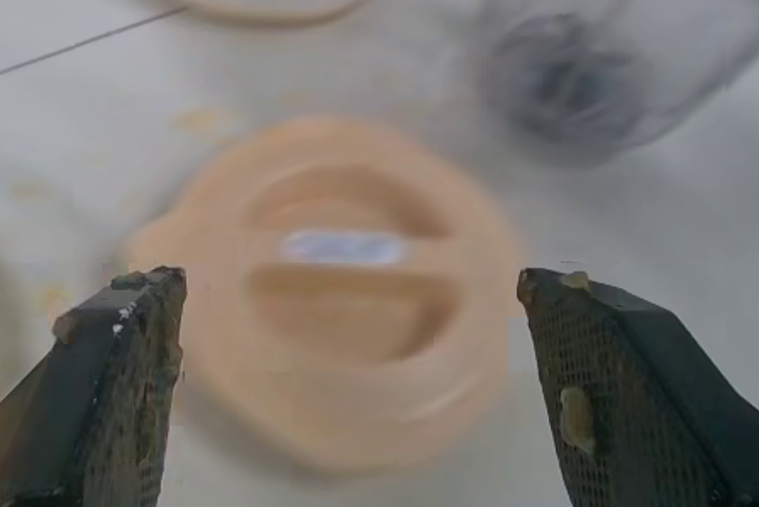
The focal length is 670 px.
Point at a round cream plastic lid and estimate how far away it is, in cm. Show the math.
Pixel: (349, 261)
Edge pixels: (214, 161), (471, 419)
Apparent size = √((471 - 214)² + (419 - 161)²) = 364 px
Real size ≈ 12.3 cm
Distance = focal length × real size / apparent size = 670 × 12.3 / 364 = 22.6 cm
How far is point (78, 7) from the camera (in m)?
0.313
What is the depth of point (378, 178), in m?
0.251
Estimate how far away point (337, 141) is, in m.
0.261
